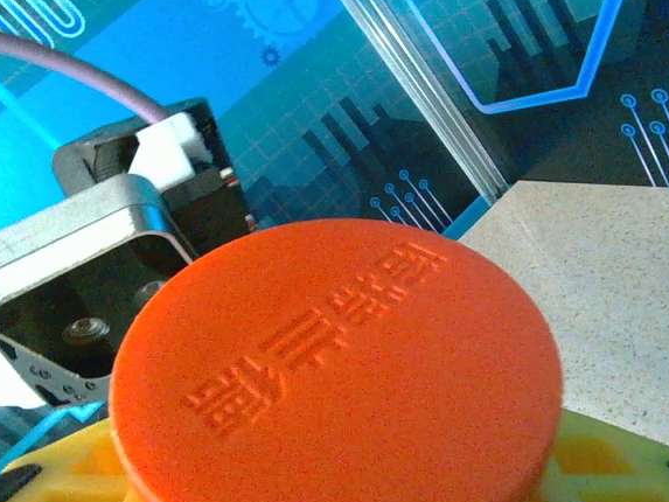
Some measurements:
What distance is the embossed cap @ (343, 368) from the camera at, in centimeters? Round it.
5 cm
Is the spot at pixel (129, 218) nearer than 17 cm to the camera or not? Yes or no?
Yes
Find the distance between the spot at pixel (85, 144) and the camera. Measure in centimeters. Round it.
18 cm
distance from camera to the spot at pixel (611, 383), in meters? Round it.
0.40 m
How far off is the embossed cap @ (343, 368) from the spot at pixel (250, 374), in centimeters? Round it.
1 cm
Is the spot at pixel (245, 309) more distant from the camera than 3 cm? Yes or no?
Yes
